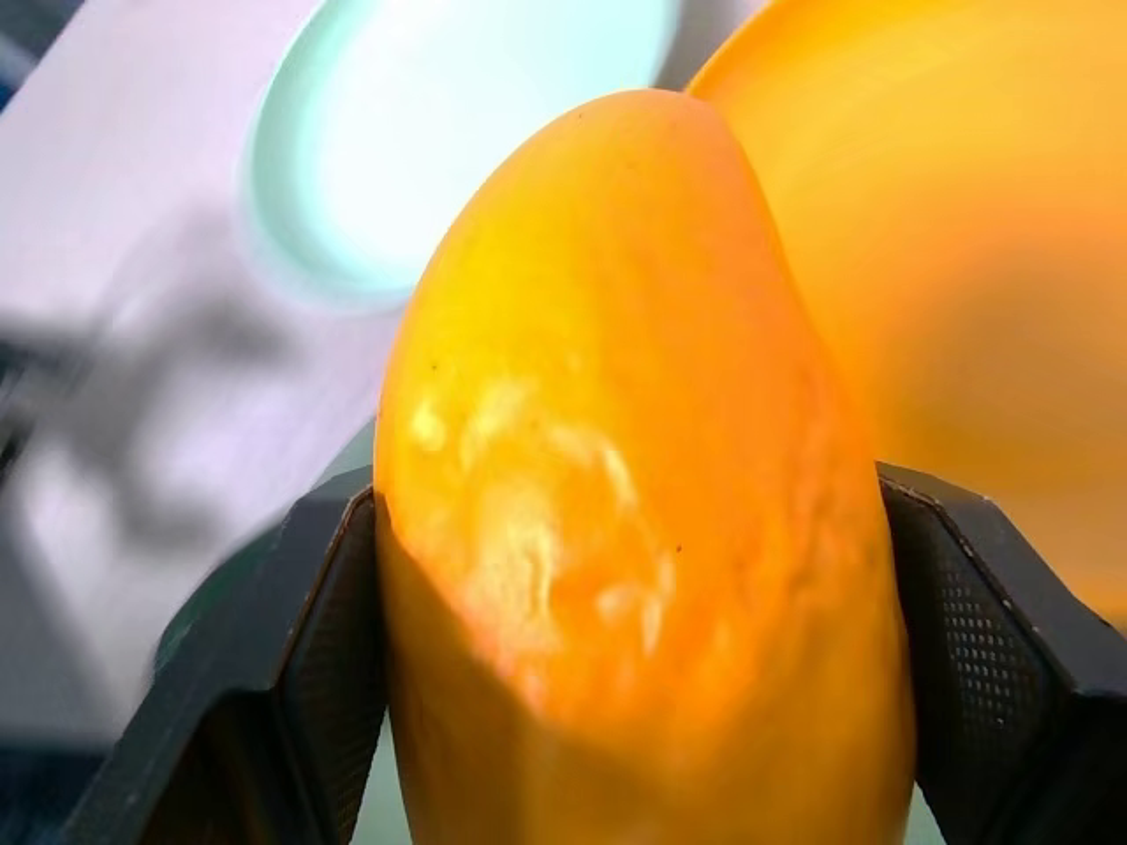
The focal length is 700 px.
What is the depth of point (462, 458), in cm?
6.8
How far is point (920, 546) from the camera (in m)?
0.074
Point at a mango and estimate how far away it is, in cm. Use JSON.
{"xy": [647, 646], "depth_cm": 5.9}
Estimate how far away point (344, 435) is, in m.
0.260
